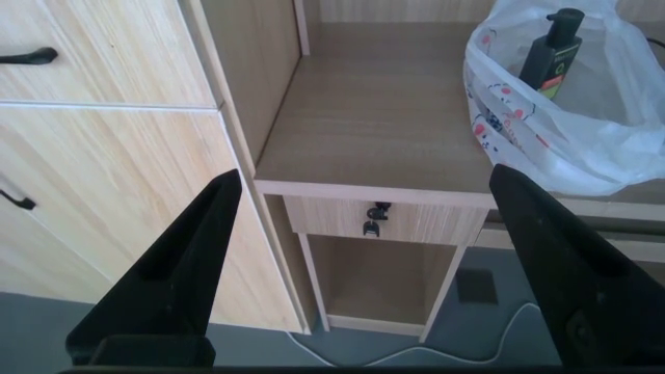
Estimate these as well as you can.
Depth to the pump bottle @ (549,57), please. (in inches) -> 17.0
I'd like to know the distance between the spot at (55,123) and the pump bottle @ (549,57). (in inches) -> 24.1
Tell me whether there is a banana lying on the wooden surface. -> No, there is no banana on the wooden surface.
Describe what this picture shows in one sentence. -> A gripper with two black fingers points toward a wooden desk and cabinets, with a dark bottle in a white plastic bag on the desk and a cable on the grey floor.
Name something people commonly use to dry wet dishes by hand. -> A dish towel
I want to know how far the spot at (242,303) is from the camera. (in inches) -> 30.9
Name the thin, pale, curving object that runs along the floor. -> It is a white cable.
